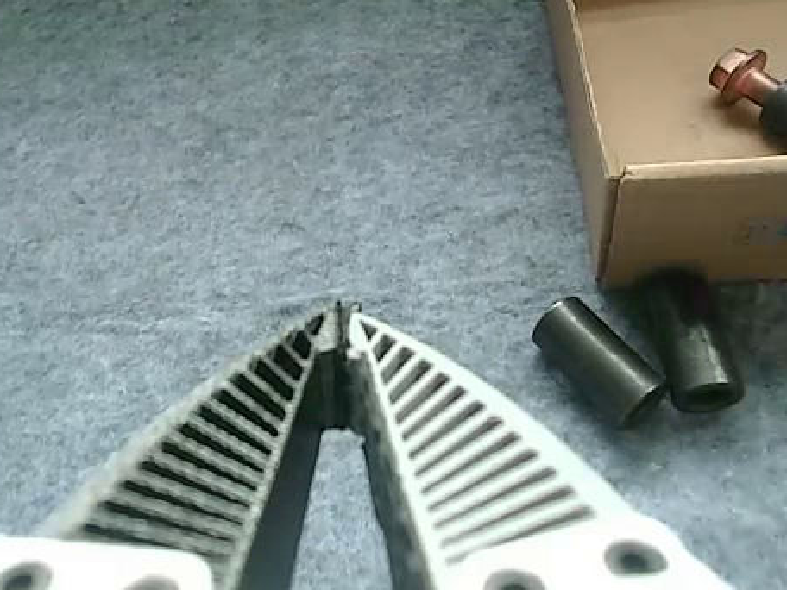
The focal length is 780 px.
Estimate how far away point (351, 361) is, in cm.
12.0
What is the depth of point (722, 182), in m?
0.189
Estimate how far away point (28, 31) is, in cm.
36.4
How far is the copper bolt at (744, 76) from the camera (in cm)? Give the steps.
Actual size ≈ 1.4 cm
Endpoints: (744, 52), (744, 95)
Size in the image = 95 - 52 = 43 px
Distance from the camera = focal length × actual size / size in the image = 780 × 1.4 / 43 = 25.4 cm
